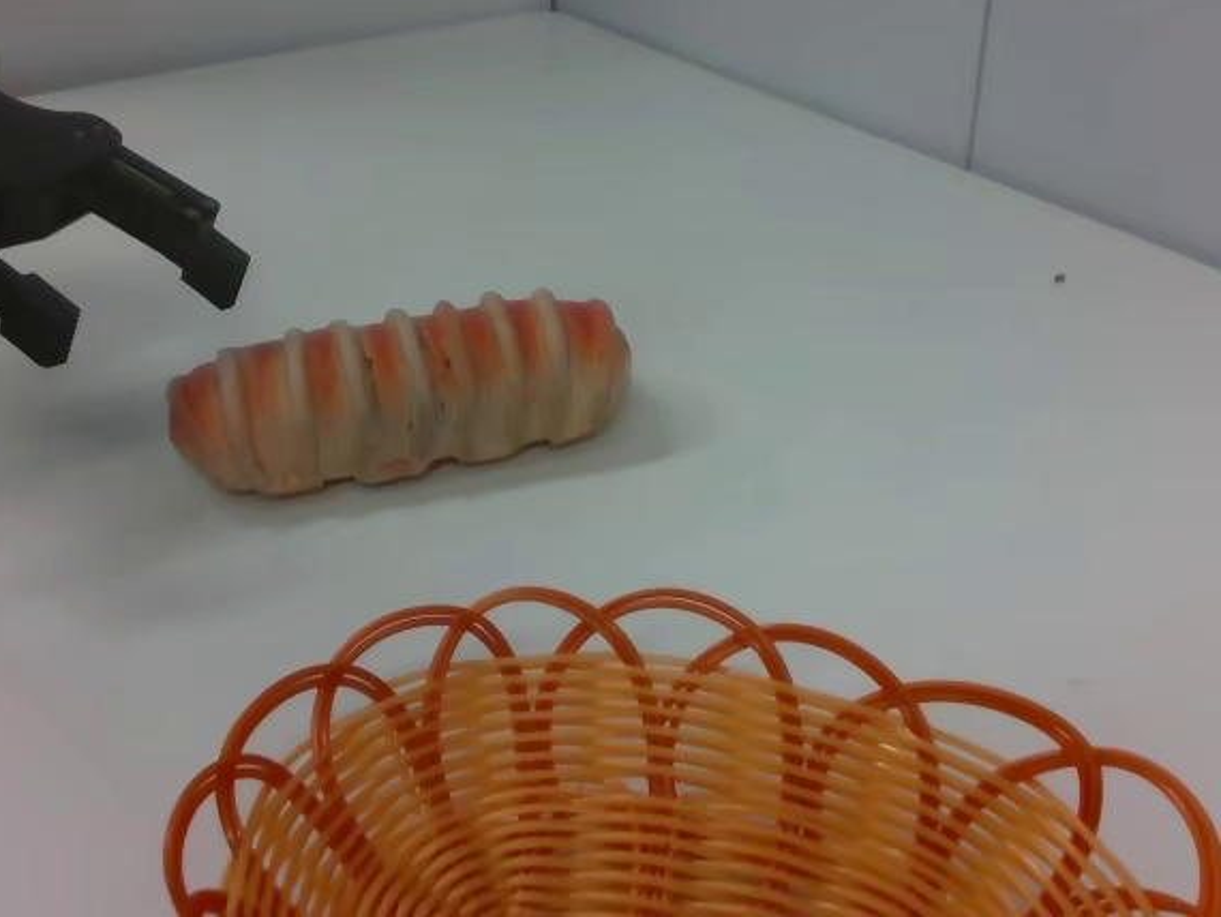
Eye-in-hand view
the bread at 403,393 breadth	0.05 m
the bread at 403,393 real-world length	0.15 m
